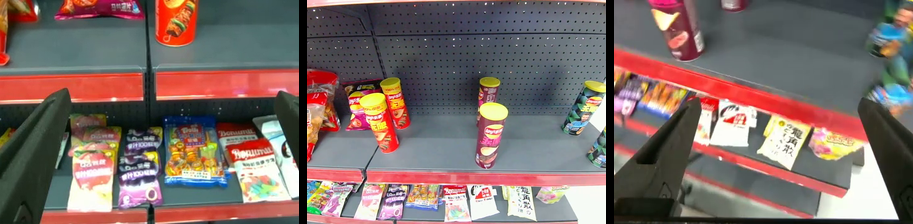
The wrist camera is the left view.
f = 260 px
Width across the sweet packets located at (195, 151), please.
Maybe 15.1 centimeters.
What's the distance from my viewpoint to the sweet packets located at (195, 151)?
About 73.3 centimeters from the camera.
